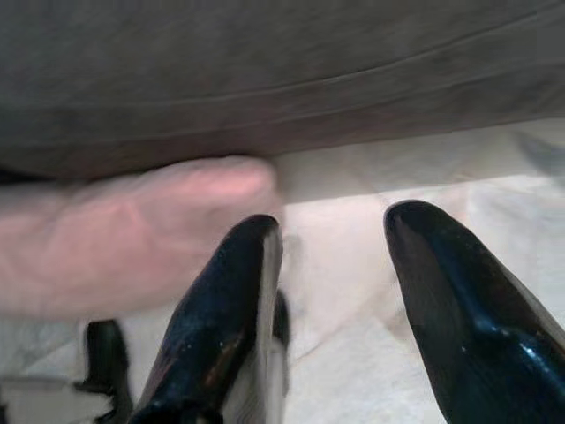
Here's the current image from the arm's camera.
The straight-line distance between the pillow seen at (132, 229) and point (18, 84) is 15.2 cm.
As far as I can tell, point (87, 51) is 23.8 cm from the camera.
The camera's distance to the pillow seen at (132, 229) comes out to 34.9 cm.
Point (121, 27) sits 23.1 cm from the camera.
